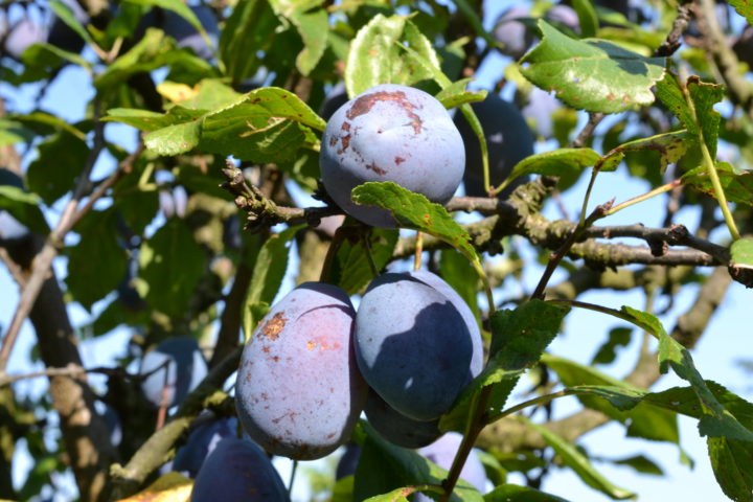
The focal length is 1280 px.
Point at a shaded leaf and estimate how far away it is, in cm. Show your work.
Location: (591, 72)
Edges: (523, 56), (652, 86)
Apparent size = sqrt((652 - 523)^2 + (86 - 56)^2) = 132 px
Actual size: about 3.9 cm
Distance from the camera = focal length * actual size / apparent size = 1280 * 3.9 / 132 = 37.8 cm
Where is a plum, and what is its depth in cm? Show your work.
Location: (302, 374)
Edges: (290, 456), (317, 282)
Apparent size = sqrt((317 - 290)^2 + (456 - 282)^2) = 176 px
Actual size: about 5.0 cm
Distance from the camera = focal length * actual size / apparent size = 1280 * 5.0 / 176 = 36.4 cm
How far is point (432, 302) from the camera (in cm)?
36.4
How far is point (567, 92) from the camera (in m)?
0.379
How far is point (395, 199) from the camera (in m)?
0.346
